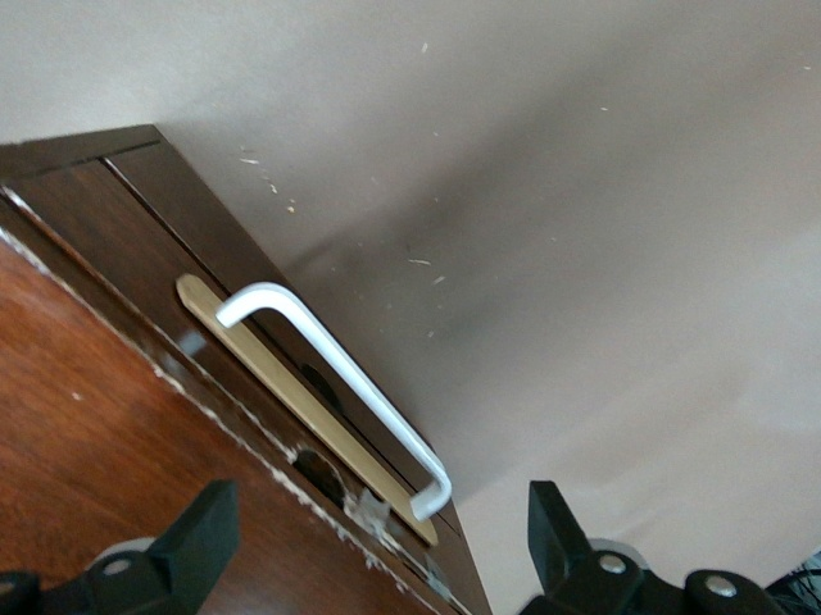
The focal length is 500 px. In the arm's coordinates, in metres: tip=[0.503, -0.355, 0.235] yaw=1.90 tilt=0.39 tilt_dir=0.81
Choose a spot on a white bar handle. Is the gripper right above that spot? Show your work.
White bar handle: at (349, 368)
Spot straight below the gripper: (359, 370)
Gap right in the image: about -0.006 m
Gap up in the image: about 0.002 m
Image right, in the arm's axes = (cos(yaw), sin(yaw)) = (cos(1.90), sin(1.90)) = (-0.323, 0.946)
Image up, in the arm's axes = (-sin(yaw), cos(yaw)) = (-0.946, -0.323)
Move = gap right * image right + gap up * image up = -0.006 * (-0.323, 0.946) + 0.002 * (-0.946, -0.323) = (0.000, -0.006) m
New position = tip + move = (0.503, -0.355) + (0.000, -0.006) = (0.503, -0.361) m
Distance to move = sqrt(0.000^2 + (-0.006)^2) = 0.006 m
Lined up (within 0.02 m)? 0.006 < 0.02, so yes
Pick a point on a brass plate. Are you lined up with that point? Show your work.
Brass plate: at (276, 372)
Spot straight below the gripper: (359, 370)
Gap right in the image: about -0.040 m
Gap up in the image: about 0.002 m
Image right, in the arm's axes = (cos(yaw), sin(yaw)) = (cos(1.90), sin(1.90)) = (-0.323, 0.946)
Image up, in the arm's axes = (-sin(yaw), cos(yaw)) = (-0.946, -0.323)
Move = gap right * image right + gap up * image up = -0.040 * (-0.323, 0.946) + 0.002 * (-0.946, -0.323) = (0.011, -0.038) m
New position = tip + move = (0.503, -0.355) + (0.011, -0.038) = (0.514, -0.393) m
Distance to move = sqrt(0.011^2 + (-0.038)^2) = 0.040 m
Lined up (within 0.02 m)? 0.040 >= 0.02, so no
